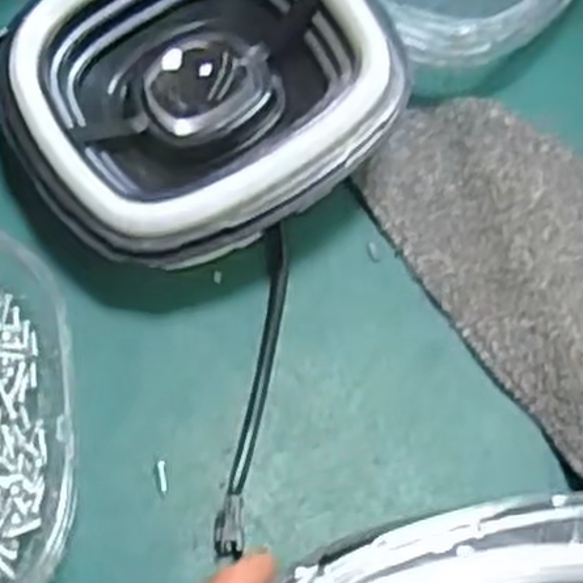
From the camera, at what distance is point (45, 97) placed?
0.36m

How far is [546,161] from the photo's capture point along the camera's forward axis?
15.84 inches

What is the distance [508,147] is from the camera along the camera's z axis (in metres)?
0.40

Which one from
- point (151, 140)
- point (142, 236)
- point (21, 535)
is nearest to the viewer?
point (21, 535)

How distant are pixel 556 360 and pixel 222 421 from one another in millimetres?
123

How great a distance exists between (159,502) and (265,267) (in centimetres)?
10.0

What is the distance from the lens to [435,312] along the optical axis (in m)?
0.38

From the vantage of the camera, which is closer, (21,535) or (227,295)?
(21,535)

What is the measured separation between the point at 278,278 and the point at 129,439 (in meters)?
0.09

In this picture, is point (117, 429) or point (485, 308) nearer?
point (117, 429)

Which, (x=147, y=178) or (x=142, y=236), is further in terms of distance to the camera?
(x=147, y=178)

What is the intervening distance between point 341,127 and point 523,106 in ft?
0.40

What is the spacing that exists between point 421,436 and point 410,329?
4.2cm

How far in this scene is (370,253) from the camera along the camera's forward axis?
0.39 meters

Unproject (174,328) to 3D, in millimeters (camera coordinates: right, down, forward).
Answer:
(-43, 14, 369)

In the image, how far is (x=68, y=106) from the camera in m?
0.37

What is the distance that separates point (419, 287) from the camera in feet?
1.27

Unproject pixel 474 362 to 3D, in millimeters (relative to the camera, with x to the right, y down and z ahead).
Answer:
(68, 27, 375)

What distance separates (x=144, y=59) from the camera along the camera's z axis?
1.270 feet

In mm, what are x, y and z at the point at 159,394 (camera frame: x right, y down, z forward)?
(-48, 37, 356)

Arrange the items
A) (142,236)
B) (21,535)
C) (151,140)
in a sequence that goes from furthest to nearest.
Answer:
(151,140), (142,236), (21,535)

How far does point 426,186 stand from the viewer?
0.40m
